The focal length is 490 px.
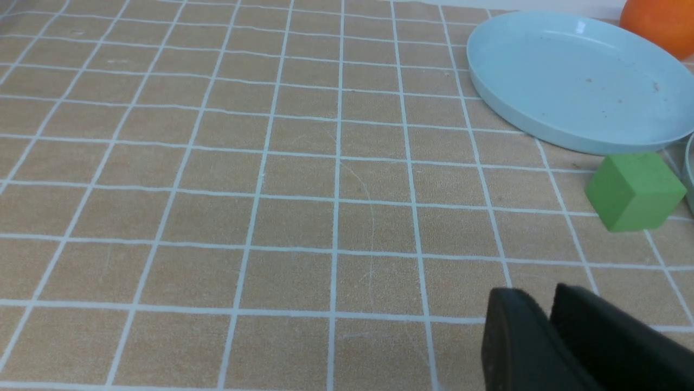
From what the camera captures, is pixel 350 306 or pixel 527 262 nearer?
pixel 350 306

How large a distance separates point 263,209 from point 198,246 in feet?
0.134

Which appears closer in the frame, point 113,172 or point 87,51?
point 113,172

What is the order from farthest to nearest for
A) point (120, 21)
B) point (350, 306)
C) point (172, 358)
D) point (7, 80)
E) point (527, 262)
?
point (120, 21) → point (7, 80) → point (527, 262) → point (350, 306) → point (172, 358)

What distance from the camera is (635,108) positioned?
377 mm

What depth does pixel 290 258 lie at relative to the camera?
24.9cm

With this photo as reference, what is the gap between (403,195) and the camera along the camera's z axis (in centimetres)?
29.0

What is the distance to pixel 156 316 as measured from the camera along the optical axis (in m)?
0.217

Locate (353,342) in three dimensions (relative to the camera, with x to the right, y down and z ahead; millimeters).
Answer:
(2, 64, 220)

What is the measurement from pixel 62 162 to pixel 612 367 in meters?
0.284

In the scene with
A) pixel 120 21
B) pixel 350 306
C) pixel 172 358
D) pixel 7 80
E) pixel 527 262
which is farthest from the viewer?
pixel 120 21

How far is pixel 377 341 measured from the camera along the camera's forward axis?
0.222m

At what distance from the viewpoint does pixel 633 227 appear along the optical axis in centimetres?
29.0

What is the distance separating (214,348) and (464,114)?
0.780 ft

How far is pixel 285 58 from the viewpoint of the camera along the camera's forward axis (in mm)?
379

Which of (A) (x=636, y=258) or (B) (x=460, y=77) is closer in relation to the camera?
(A) (x=636, y=258)

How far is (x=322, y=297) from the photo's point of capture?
0.235m

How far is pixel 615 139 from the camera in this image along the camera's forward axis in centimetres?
34.9

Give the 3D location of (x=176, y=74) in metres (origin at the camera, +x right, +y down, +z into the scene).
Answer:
(-0.122, -0.090, 0.348)

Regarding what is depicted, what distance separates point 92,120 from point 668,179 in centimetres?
33.9

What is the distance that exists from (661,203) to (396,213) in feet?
0.488

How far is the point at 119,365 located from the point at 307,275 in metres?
0.089

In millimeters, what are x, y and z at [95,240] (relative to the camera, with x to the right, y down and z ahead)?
(-125, 19, 241)
